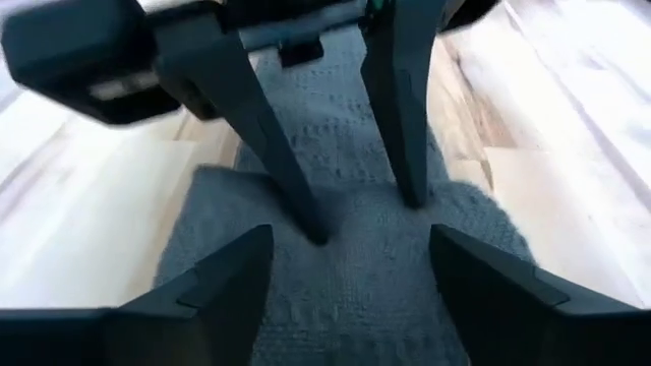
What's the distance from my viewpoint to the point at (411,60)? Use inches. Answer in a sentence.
I'd say 4.9 inches.
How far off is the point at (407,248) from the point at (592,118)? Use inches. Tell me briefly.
8.0 inches
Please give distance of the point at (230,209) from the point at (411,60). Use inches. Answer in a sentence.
They're about 3.5 inches apart.
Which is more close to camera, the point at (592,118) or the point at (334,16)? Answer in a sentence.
The point at (334,16) is closest.
